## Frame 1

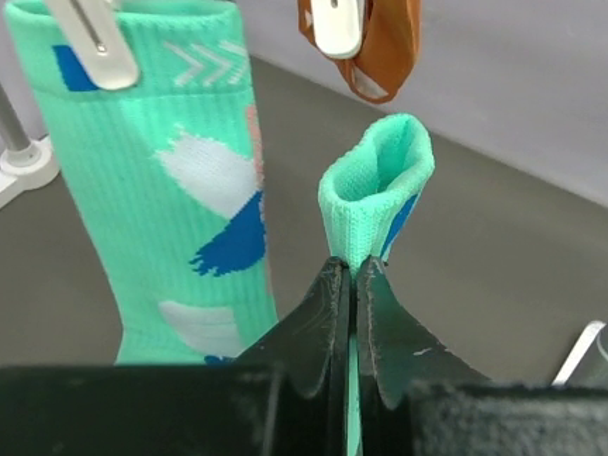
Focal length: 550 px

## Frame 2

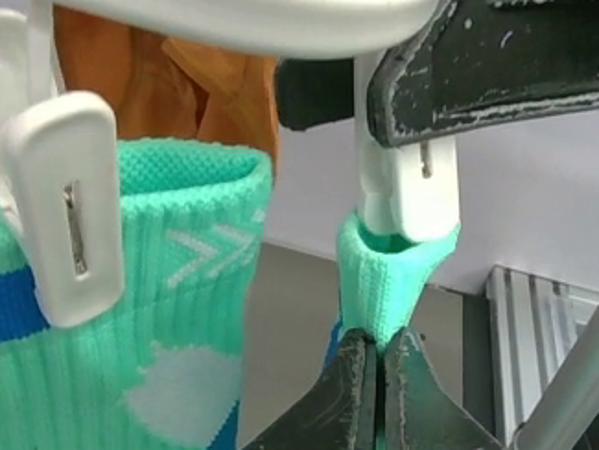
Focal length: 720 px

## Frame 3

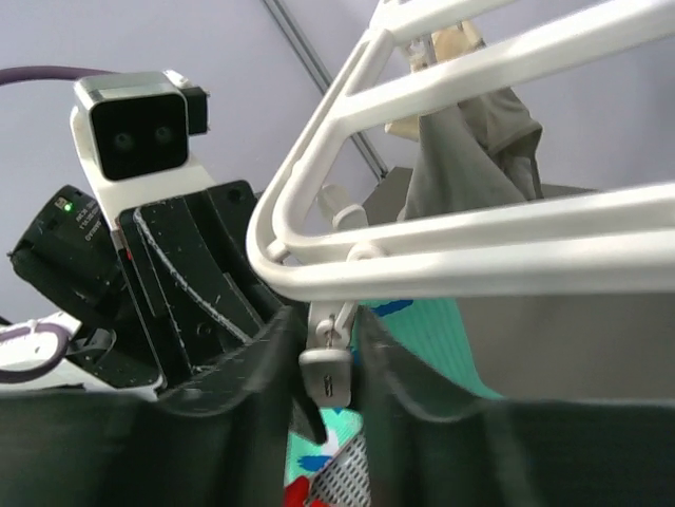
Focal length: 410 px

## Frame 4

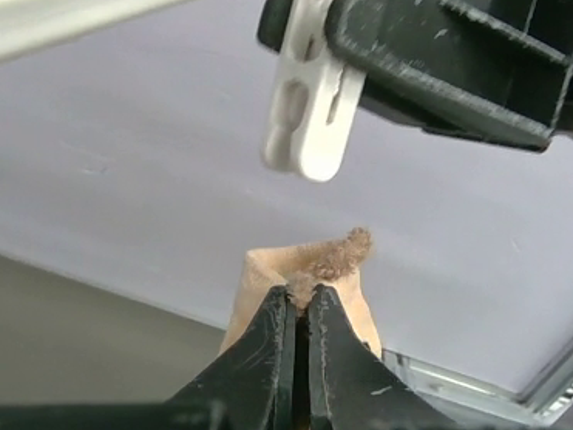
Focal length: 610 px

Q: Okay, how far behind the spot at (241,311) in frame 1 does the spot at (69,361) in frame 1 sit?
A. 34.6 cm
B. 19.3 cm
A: A. 34.6 cm
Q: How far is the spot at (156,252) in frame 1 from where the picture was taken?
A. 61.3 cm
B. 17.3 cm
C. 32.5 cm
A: B. 17.3 cm
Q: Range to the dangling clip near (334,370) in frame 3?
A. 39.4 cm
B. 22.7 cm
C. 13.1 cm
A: C. 13.1 cm
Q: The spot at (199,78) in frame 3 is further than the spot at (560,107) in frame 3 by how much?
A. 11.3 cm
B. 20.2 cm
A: B. 20.2 cm
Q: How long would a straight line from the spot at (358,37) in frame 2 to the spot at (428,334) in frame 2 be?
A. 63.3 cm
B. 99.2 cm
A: A. 63.3 cm
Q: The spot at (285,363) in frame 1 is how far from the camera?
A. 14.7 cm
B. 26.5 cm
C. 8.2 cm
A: C. 8.2 cm
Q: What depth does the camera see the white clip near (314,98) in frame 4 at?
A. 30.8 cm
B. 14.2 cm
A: B. 14.2 cm
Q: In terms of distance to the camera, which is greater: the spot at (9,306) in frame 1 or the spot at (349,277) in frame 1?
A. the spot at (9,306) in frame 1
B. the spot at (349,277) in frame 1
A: A. the spot at (9,306) in frame 1
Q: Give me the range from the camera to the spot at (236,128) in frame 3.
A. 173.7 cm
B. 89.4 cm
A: B. 89.4 cm
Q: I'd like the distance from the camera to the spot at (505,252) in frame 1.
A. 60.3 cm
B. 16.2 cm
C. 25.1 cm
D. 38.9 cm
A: A. 60.3 cm
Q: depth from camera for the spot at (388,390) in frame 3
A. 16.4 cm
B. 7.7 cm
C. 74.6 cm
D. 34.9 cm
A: B. 7.7 cm
